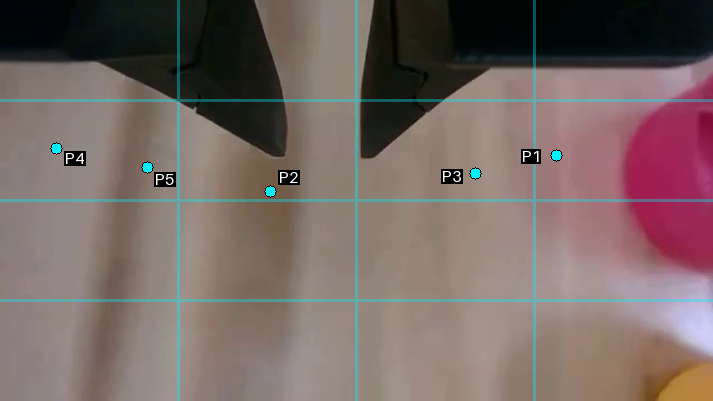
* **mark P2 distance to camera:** 175mm
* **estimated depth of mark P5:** 168mm
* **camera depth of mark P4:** 164mm
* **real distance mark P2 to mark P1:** 155mm
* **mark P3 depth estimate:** 190mm
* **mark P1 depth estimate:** 198mm
